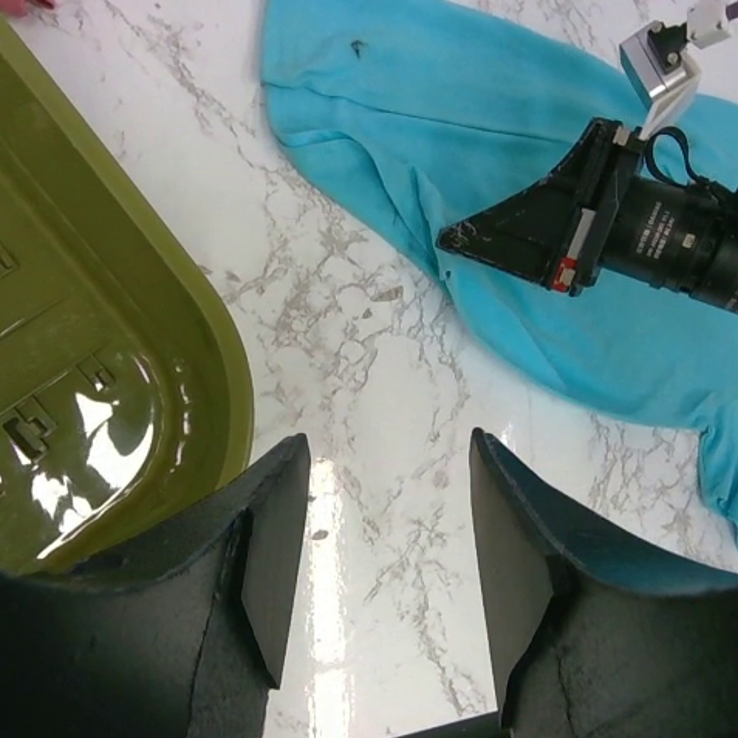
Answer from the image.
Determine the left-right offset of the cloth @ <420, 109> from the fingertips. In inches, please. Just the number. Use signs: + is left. -0.9
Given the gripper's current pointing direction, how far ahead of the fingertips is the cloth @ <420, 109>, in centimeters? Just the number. 35.4
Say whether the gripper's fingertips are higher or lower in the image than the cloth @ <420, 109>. lower
